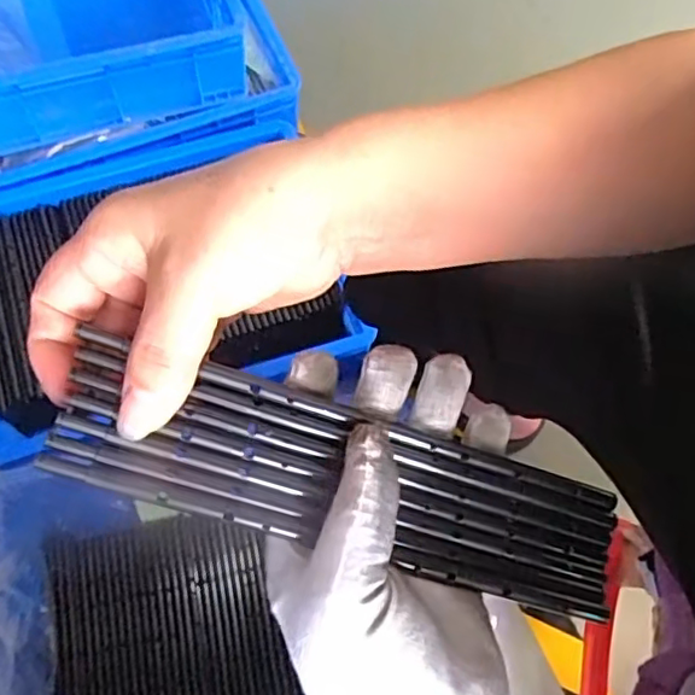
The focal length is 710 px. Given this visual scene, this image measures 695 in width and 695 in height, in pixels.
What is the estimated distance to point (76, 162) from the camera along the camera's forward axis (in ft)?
2.714

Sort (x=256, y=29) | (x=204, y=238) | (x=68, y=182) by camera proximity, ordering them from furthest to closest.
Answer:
(x=256, y=29)
(x=68, y=182)
(x=204, y=238)

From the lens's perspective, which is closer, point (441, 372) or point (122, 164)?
point (441, 372)

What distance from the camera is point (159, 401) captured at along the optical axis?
24.4cm

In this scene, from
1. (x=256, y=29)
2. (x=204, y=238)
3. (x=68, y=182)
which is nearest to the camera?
(x=204, y=238)

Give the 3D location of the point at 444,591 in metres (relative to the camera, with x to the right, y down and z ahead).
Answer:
(0.036, 0.092, 0.266)

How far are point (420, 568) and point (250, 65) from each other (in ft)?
2.636

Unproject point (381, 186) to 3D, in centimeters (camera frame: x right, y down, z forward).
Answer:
(1.2, -5.8, 25.7)

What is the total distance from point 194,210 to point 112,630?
584mm

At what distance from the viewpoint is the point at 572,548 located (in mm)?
295

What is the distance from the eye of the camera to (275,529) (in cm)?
25.7

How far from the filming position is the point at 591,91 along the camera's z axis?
0.297 meters

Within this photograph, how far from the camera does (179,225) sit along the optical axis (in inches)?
9.26

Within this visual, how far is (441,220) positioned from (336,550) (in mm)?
130

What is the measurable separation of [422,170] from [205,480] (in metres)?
0.138

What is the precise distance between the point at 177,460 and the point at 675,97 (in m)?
0.248

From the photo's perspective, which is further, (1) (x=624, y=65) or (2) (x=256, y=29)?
(2) (x=256, y=29)

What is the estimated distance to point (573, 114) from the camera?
0.955 ft

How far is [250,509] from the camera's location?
0.843ft

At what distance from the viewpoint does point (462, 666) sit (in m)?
0.240

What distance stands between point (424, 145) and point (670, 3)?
4.552ft

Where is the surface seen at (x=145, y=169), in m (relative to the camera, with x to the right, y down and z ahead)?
(-0.241, -0.212, 0.846)

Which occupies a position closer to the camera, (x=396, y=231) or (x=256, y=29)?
(x=396, y=231)
